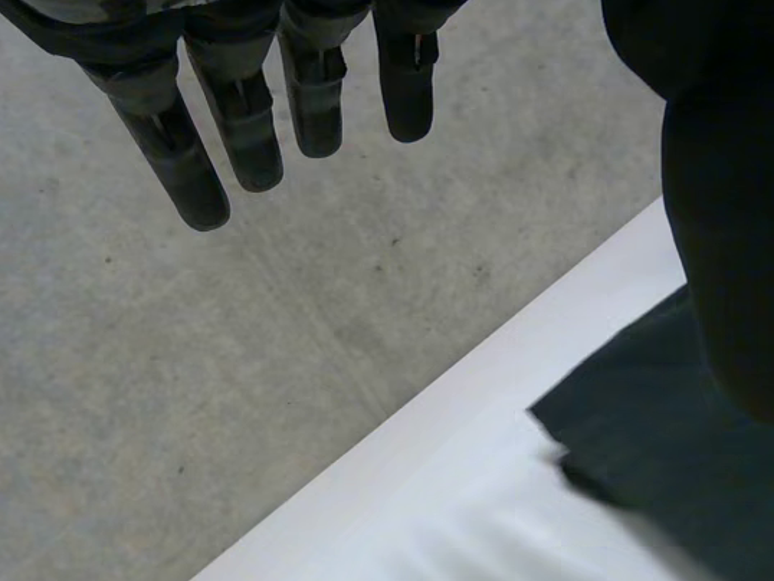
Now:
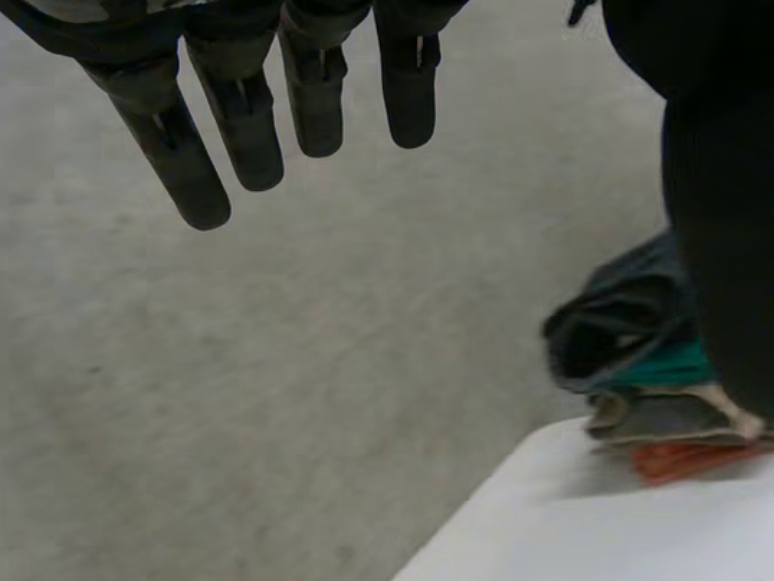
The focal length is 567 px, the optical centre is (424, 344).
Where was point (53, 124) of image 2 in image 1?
out of view
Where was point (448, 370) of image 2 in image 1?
[598, 85]
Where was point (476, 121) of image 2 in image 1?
out of view
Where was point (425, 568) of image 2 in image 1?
[563, 288]
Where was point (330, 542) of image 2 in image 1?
[464, 260]
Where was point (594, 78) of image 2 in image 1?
out of view
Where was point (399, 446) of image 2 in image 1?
[538, 168]
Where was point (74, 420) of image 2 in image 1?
[206, 120]
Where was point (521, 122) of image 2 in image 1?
out of view
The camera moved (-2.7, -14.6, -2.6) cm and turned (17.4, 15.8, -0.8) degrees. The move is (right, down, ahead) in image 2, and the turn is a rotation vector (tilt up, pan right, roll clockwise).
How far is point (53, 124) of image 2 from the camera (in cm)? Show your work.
In image 1: out of view, so can't triangulate
Depth ~ 65.0 cm
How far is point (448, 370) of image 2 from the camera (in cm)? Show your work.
In image 1: (598, 85)
Lens distortion: small
Without the rotation = (598, 85) rotated by (-17.4, -15.8, 0.8) degrees = (430, 281)
Disparity in y = 281 - 370 = -89 px
Pixels from centre = 281 - 344 = -63 px
Depth = (focal length * move down - pixels from centre * move ahead) / disparity = (567 * (-14.6) - (-63) * (-2.6)) / (-89) = (-8278.2 - 163.8) / (-89) = -8442 / (-89) = 94.9 cm
